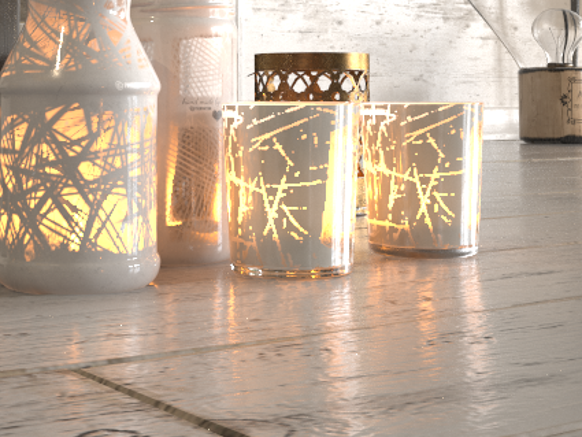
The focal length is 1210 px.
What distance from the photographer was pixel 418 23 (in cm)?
283

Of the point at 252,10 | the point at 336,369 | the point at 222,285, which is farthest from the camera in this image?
the point at 252,10

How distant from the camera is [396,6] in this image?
9.14 feet

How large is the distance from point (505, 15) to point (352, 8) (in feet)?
1.09

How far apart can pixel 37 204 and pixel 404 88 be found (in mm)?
2243

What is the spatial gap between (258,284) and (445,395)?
0.26 m

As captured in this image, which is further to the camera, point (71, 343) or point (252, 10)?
point (252, 10)

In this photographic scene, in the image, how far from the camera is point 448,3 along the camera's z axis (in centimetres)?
288

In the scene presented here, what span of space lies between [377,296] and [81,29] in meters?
0.21

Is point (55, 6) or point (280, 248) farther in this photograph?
point (280, 248)

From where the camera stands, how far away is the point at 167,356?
1.62 feet

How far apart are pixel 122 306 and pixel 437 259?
253mm

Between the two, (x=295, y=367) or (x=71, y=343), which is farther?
(x=71, y=343)

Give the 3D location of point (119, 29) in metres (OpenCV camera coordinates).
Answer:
(-0.09, -0.10, 0.64)

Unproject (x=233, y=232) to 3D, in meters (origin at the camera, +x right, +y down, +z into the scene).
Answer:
(-0.03, 0.01, 0.70)

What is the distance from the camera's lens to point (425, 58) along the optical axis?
2.85m

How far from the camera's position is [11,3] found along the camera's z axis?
76 centimetres

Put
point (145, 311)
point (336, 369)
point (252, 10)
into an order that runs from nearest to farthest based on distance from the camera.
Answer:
1. point (336, 369)
2. point (145, 311)
3. point (252, 10)

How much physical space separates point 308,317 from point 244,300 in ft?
0.17

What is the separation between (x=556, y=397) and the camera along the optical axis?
1.44 feet

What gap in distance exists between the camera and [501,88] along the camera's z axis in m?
3.01

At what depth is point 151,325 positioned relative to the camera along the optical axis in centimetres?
56

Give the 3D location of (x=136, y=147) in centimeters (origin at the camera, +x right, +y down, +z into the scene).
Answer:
(-8, -4, 64)
